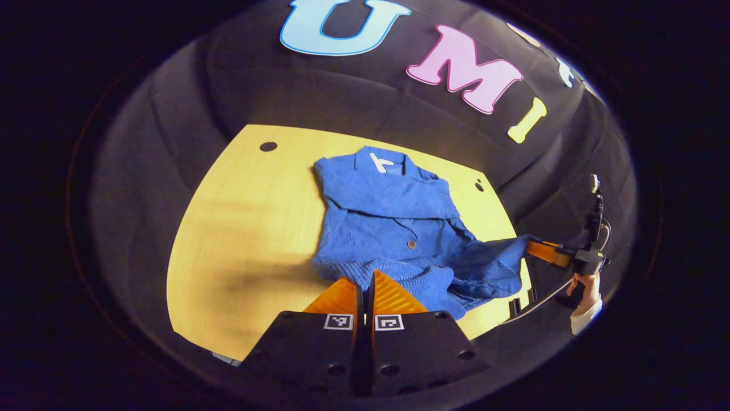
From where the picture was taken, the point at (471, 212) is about 23.4in away.
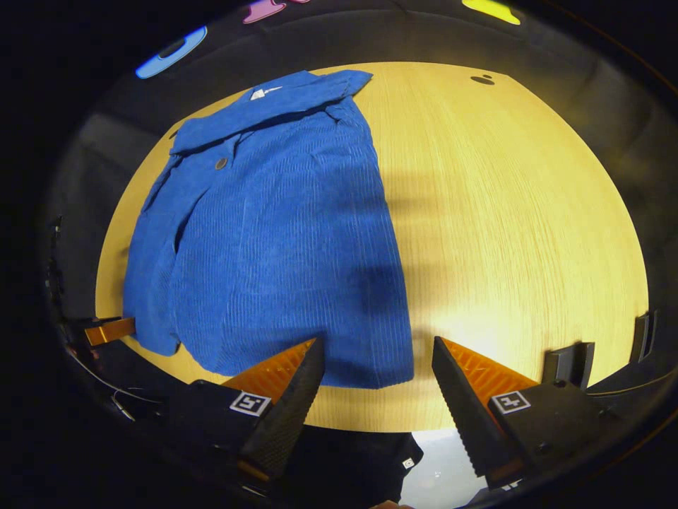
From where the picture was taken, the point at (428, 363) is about 5.3in away.
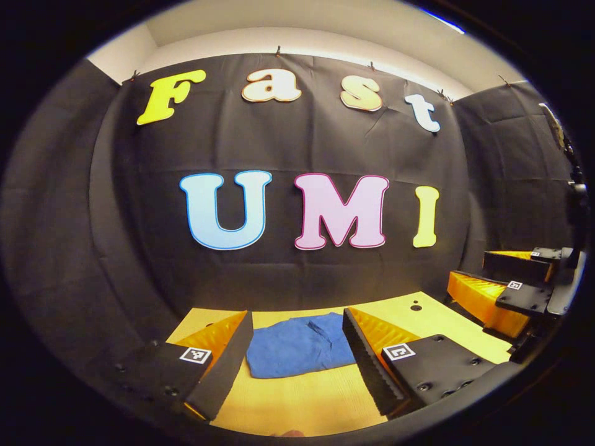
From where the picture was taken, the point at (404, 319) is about 22.9in away.
